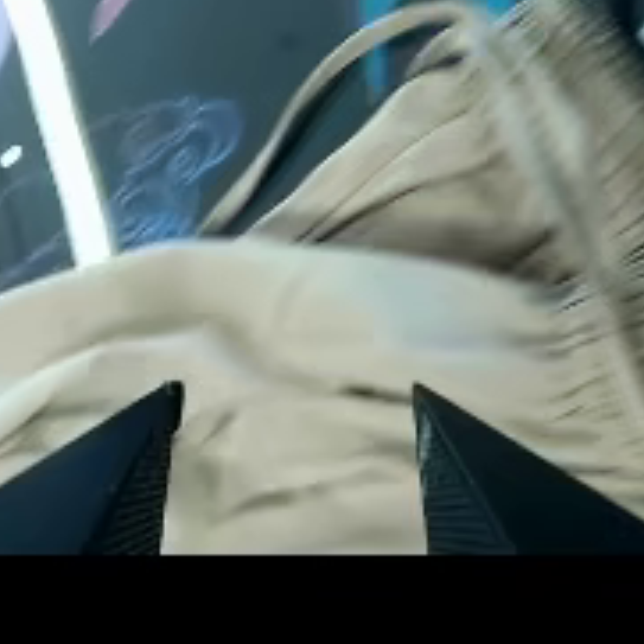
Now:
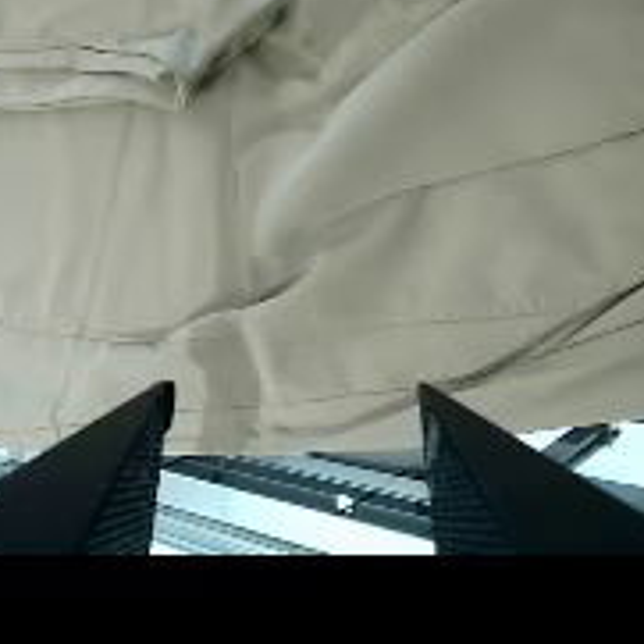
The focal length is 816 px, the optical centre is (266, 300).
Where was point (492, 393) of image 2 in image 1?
hidden
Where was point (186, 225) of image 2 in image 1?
hidden
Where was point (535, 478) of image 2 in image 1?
on the gripper
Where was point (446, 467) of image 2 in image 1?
on the gripper
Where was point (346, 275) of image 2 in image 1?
[288, 455]
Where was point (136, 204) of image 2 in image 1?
hidden
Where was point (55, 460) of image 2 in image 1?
on the gripper
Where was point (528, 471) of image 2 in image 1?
on the gripper
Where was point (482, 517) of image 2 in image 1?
on the gripper
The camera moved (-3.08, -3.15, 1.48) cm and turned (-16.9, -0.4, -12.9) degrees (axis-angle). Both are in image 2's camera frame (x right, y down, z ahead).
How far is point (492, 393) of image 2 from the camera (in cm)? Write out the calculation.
Same point in image 1: hidden, so can't triangulate
Estimated depth ≈ 37.4 cm
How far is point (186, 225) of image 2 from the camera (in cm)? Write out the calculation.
Same point in image 1: hidden, so can't triangulate
Estimated depth ≈ 48.5 cm
